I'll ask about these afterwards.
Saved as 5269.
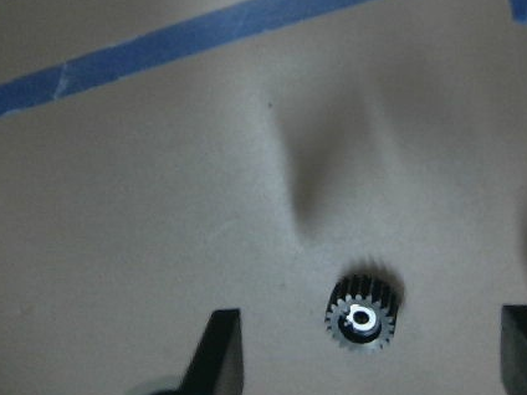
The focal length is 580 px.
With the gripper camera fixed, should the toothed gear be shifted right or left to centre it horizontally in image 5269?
Left
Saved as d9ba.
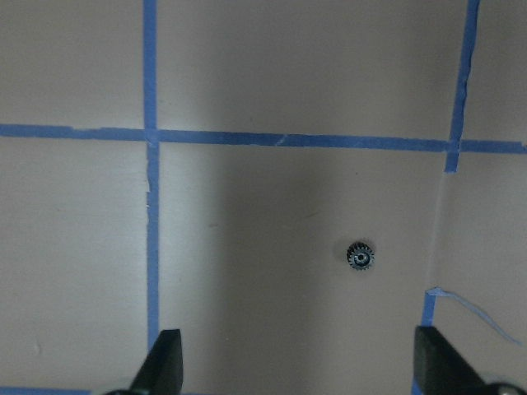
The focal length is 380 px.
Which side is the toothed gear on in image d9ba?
Right
